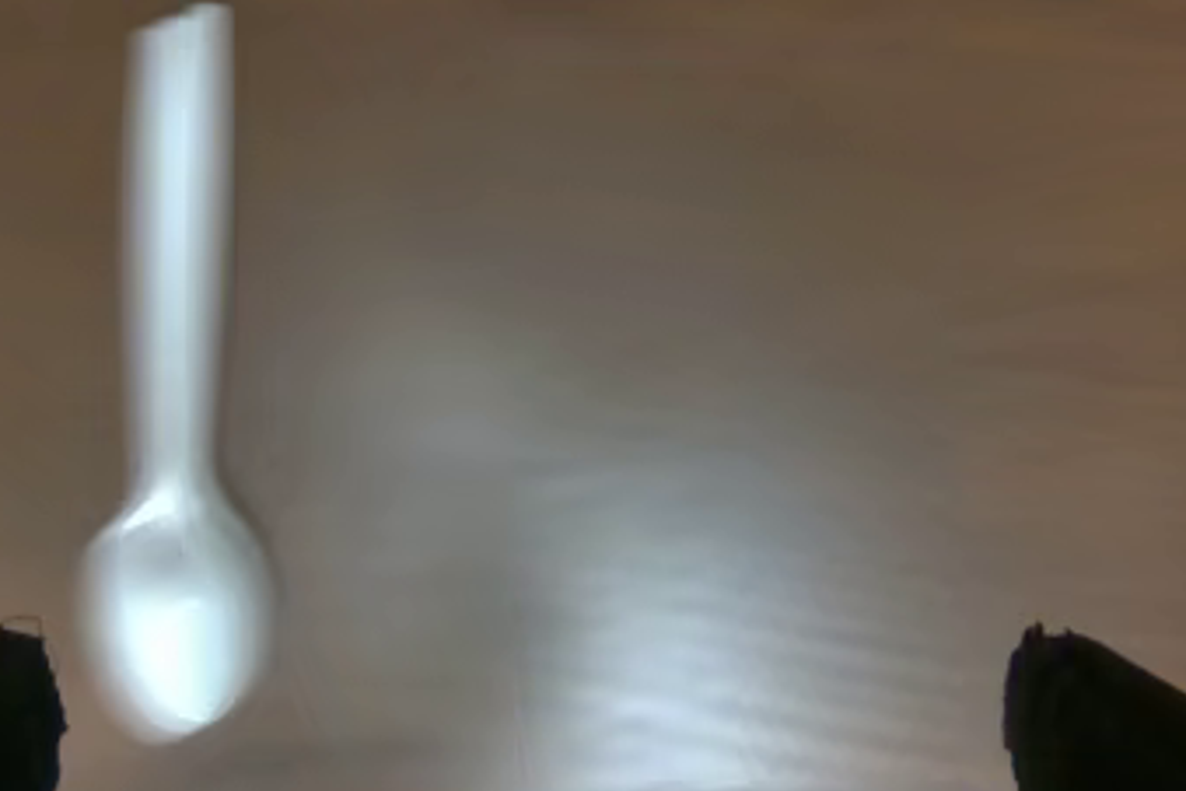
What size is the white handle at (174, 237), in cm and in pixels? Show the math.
Physical span ~ 10.2 cm
Edge pixels: (167, 482), (181, 16)
Span in the image = sqrt((181 - 167)**2 + (482 - 16)**2) = 466 px
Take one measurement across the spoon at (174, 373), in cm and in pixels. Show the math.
Physical span ~ 16.6 cm
Edge pixels: (174, 19), (174, 736)
Span in the image = 736 - 19 = 717 px
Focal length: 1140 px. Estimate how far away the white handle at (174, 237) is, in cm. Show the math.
Depth = focal length * physical span / span in the image = 1140 * 10.2 / 466 = 25.0 cm
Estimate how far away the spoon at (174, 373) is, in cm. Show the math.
Depth = focal length * physical span / span in the image = 1140 * 16.6 / 717 = 26.4 cm
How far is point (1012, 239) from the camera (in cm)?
23.0
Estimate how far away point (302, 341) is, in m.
0.25
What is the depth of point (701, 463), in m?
0.25
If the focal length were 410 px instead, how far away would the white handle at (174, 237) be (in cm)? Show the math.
Depth = focal length * physical span / span in the image = 410 * 10.2 / 466 = 9.0 cm
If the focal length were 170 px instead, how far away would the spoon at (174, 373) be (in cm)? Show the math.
Depth = focal length * physical span / span in the image = 170 * 16.6 / 717 = 3.9 cm
